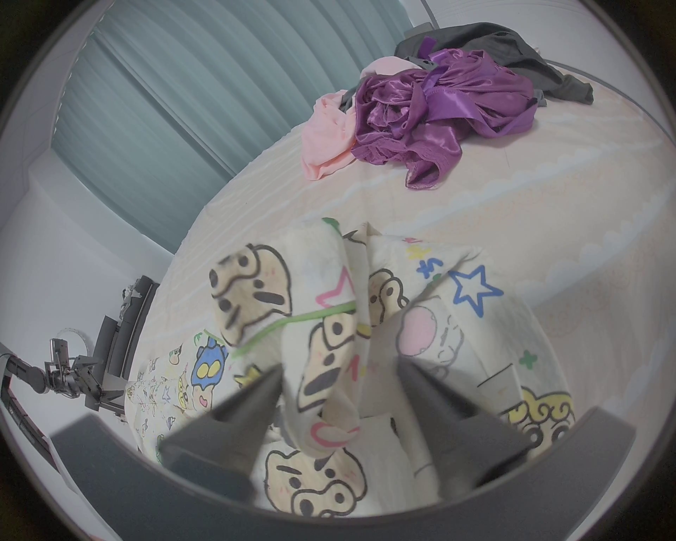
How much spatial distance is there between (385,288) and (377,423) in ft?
0.222

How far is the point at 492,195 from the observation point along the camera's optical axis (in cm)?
10.1

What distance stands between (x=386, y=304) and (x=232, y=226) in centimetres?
39.2

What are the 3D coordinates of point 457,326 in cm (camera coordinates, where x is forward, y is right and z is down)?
(8.0, 6.0, 2.8)

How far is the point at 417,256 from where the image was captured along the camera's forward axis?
3.44 inches

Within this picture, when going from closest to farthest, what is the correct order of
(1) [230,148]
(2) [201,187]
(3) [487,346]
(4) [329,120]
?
(3) [487,346] < (4) [329,120] < (1) [230,148] < (2) [201,187]

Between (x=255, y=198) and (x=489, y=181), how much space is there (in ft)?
1.386

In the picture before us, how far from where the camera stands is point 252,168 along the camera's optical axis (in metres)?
0.735

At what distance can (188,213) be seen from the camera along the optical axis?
1488mm

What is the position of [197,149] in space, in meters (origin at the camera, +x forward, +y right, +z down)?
(1.061, -1.122, -0.968)

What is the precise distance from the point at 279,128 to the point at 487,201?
1478 millimetres

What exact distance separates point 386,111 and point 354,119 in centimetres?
4.5

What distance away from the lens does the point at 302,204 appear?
0.748 feet

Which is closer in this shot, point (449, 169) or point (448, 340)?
point (448, 340)

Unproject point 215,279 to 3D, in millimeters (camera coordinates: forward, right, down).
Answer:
(73, -55, 4)

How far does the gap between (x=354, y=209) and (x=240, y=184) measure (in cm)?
72.2

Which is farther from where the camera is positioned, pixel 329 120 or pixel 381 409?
pixel 329 120

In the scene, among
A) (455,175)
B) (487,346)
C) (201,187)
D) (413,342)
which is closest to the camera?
(487,346)

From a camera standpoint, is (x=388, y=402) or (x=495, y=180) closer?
(x=388, y=402)

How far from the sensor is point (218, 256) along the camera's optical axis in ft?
1.032

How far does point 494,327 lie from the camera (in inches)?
2.64

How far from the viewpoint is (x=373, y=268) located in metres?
0.097

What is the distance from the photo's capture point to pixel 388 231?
133 mm
